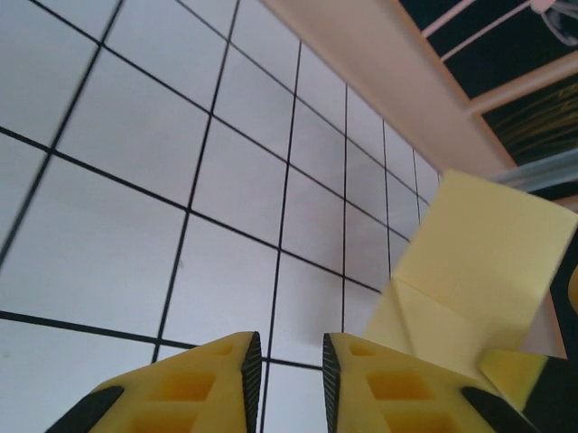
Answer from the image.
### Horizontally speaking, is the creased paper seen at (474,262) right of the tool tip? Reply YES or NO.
YES.

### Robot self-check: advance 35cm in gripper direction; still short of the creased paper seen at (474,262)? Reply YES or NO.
NO.

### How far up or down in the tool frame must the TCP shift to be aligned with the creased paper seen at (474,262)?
Down: 7.0cm.

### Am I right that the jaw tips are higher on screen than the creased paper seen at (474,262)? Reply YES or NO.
NO.

